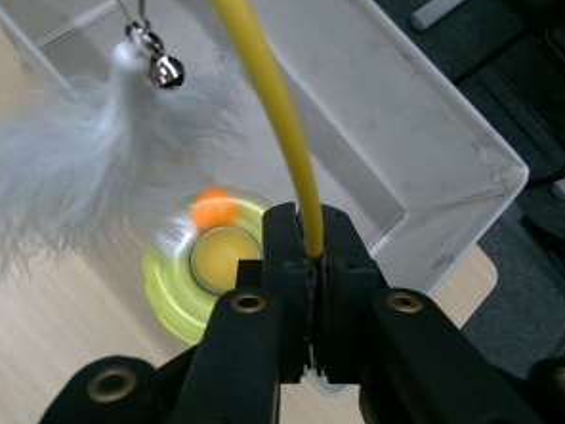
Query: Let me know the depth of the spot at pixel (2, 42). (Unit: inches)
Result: ~18.9 inches
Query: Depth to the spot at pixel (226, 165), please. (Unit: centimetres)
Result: ~51.3 centimetres
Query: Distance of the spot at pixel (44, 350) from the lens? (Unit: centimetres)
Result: ~42.6 centimetres
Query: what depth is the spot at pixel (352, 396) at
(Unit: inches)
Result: ~19.7 inches
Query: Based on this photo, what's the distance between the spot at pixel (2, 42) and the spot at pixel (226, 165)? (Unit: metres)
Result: ~0.304 metres
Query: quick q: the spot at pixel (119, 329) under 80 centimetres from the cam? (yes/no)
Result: yes
